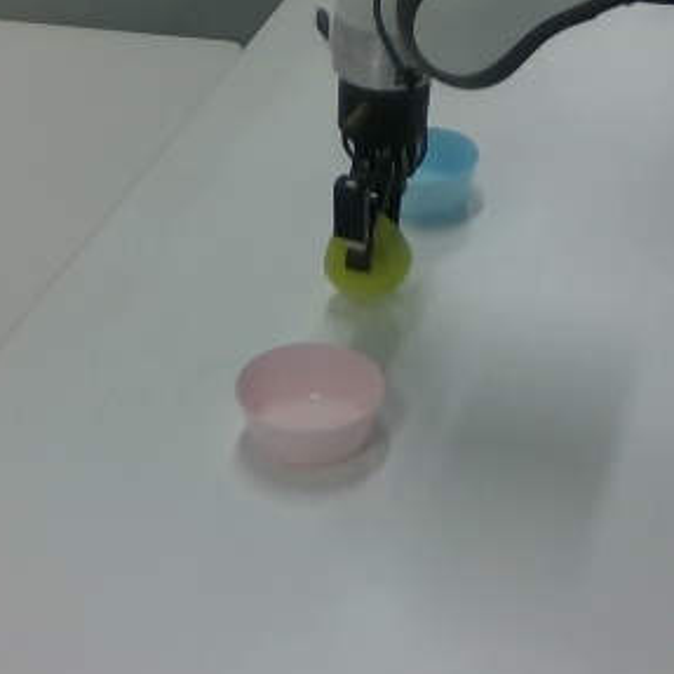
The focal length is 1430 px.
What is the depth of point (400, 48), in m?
1.098
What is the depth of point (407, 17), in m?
0.994
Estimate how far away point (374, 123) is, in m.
1.149
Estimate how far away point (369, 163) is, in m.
1.174
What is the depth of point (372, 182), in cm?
118.5
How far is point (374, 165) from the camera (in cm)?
117.0
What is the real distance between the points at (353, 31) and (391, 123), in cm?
8.4
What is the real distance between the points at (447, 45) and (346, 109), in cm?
19.0
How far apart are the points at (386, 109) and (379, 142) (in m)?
0.030
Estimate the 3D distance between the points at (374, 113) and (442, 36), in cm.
17.3
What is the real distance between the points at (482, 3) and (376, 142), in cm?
21.8
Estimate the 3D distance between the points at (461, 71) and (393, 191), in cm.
27.9
